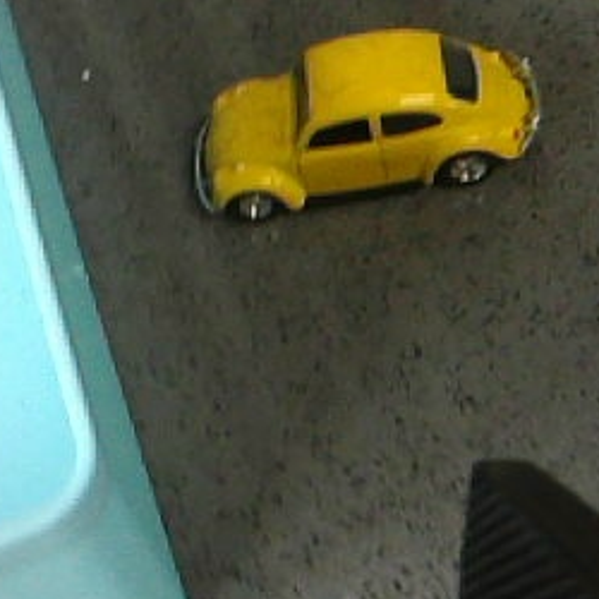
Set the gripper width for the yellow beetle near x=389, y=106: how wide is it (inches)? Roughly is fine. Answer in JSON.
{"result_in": 2}
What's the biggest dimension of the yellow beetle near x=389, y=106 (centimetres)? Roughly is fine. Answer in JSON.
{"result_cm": 11}
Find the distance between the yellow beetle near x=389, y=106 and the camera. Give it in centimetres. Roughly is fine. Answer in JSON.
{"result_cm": 36}
